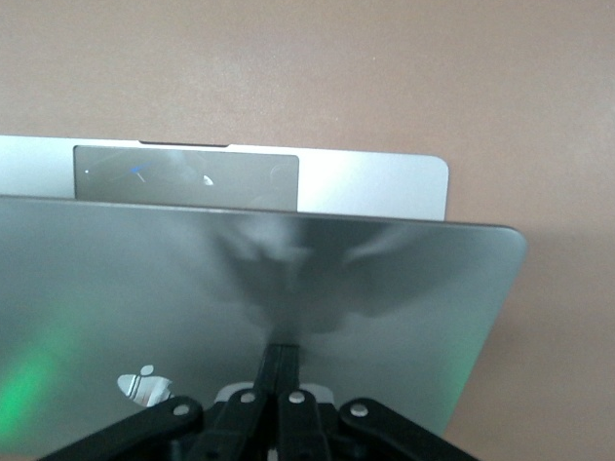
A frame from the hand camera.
> Please determine whether pixel (207, 67) is closer to the camera than pixel (96, 292).
[A] Yes
[B] No
[B] No
> Pixel (513, 289) or pixel (179, 413), farther from camera?
[A] pixel (179, 413)
[B] pixel (513, 289)
[B] pixel (513, 289)
> Determine whether pixel (58, 274) is positioned farther from the camera than pixel (421, 29).
[A] No
[B] Yes
[A] No
> What's the length of the vector from pixel (96, 292) to pixel (145, 72)?
[A] 143 millimeters
[B] 91 millimeters
[A] 143 millimeters
> i need the depth for pixel (145, 72)
[A] 153 millimeters
[B] 331 millimeters
[C] 104 millimeters
[D] 225 millimeters
[D] 225 millimeters
> Quick check: how far is pixel (207, 67) from pixel (179, 413)?
[A] 105 millimeters
[B] 189 millimeters
[B] 189 millimeters
> Determine the distance from pixel (513, 289) to pixel (421, 29).
[A] 82 millimeters
[B] 319 millimeters
[C] 162 millimeters
[C] 162 millimeters
